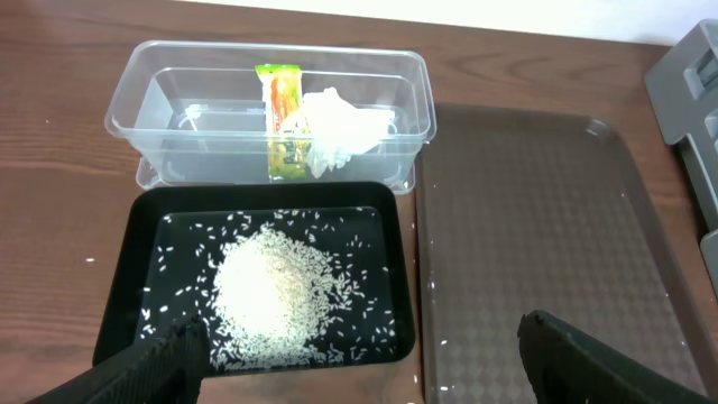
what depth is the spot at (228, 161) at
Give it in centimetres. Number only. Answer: 38.1
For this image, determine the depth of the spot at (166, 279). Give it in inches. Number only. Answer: 14.4
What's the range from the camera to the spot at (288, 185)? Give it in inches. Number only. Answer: 15.4
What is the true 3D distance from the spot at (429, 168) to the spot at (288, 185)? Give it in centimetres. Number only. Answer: 18.1
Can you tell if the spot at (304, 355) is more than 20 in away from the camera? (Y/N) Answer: N.
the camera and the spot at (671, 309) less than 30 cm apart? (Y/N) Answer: N.
